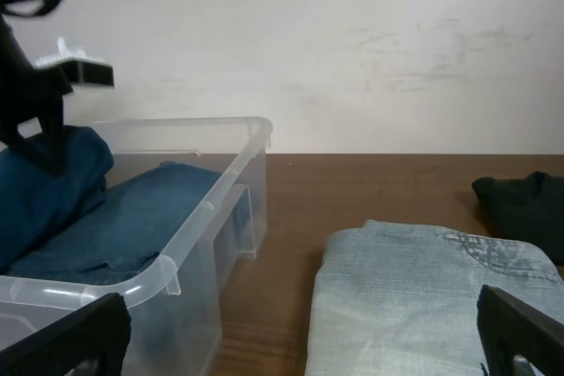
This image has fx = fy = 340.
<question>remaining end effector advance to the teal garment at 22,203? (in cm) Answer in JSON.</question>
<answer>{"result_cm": 22.2}</answer>
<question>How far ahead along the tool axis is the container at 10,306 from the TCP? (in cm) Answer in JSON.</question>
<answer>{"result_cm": 7.4}</answer>
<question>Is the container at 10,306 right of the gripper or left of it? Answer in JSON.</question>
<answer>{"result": "left"}</answer>
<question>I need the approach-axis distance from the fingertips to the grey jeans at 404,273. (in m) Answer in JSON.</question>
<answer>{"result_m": 0.149}</answer>
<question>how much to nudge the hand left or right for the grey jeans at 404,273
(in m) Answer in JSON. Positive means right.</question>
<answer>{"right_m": 0.092}</answer>
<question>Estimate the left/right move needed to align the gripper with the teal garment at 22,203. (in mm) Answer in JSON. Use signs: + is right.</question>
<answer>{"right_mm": -266}</answer>
